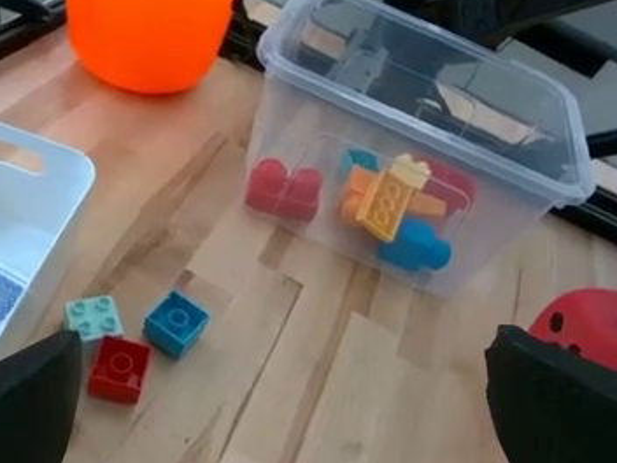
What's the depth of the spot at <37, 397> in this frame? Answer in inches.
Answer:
3.2 in
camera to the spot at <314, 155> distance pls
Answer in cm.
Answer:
43.8 cm
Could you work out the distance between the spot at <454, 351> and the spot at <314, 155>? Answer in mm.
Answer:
195 mm
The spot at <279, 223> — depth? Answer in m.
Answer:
0.500 m
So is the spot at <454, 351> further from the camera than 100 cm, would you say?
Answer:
no
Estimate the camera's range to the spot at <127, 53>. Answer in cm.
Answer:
51.6 cm
